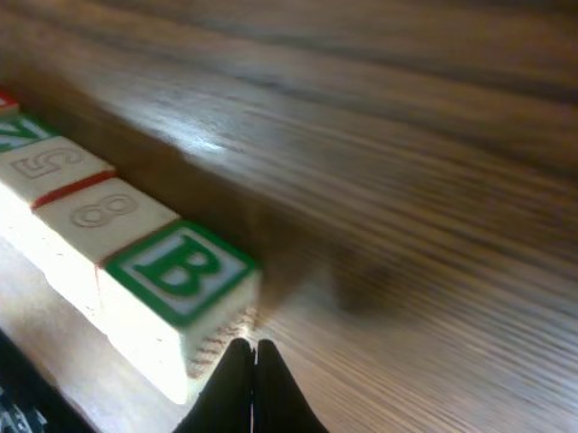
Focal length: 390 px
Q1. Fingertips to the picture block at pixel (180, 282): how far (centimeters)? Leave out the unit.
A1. 2.5

